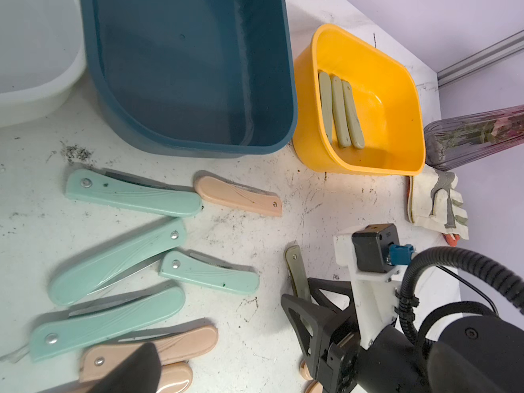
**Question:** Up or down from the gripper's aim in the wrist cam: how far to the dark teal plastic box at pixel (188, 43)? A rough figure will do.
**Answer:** 10 centimetres up

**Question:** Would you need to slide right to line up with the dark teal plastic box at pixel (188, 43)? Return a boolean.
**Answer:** false

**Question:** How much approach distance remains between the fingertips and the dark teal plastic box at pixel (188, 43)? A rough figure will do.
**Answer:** 24 centimetres

